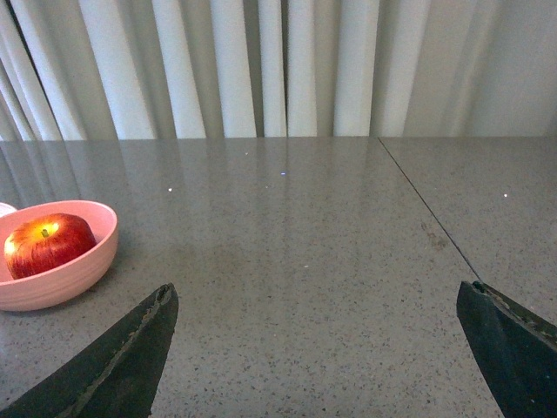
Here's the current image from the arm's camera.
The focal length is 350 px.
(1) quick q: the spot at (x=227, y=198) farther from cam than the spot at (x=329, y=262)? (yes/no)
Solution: yes
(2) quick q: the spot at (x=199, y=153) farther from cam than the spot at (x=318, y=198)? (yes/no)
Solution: yes
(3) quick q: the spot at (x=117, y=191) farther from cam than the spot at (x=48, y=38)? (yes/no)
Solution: no
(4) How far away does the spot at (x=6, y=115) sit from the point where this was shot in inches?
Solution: 28.1
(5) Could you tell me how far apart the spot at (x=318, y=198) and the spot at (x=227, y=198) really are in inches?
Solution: 5.1
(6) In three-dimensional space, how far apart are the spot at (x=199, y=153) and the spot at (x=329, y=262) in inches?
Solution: 14.9
